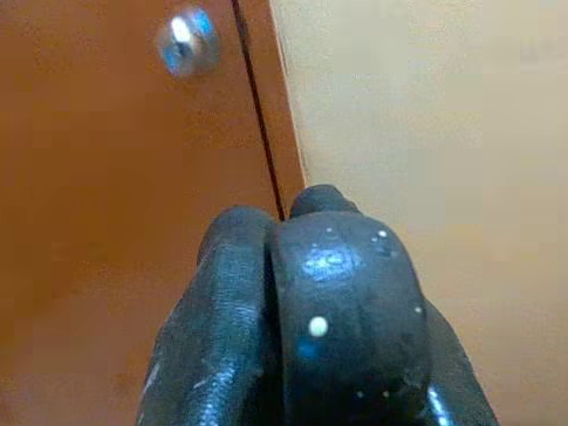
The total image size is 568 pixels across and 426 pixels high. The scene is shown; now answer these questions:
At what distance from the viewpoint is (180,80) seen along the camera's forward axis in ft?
1.72

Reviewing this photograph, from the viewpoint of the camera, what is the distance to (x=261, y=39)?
491 millimetres

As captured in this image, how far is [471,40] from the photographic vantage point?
456mm

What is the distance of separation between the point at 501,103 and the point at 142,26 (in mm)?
378

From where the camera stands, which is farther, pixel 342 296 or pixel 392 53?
pixel 392 53

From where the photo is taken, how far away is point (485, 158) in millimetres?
513

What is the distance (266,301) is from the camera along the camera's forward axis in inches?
2.52

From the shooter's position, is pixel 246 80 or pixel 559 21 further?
pixel 246 80

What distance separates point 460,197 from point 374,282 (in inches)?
20.24

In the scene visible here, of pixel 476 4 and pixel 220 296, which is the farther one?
pixel 476 4

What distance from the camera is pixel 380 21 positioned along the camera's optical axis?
0.46 metres

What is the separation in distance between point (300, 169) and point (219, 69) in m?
0.14

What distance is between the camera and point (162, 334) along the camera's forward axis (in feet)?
0.22

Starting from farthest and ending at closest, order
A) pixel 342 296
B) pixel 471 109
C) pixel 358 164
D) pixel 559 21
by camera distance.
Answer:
pixel 358 164
pixel 471 109
pixel 559 21
pixel 342 296

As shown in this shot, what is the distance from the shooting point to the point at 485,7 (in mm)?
440

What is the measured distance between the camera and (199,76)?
522mm

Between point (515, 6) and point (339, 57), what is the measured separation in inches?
6.44

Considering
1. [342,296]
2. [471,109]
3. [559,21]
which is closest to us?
[342,296]

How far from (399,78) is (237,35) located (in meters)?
0.17

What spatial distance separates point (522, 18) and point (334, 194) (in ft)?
1.43

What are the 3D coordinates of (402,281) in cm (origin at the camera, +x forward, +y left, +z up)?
(6.3, -1.5, -0.9)

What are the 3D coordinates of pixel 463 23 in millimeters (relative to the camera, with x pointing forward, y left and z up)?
(450, -167, 176)

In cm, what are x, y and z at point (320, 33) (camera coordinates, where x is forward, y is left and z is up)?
(48.1, -3.6, 18.1)
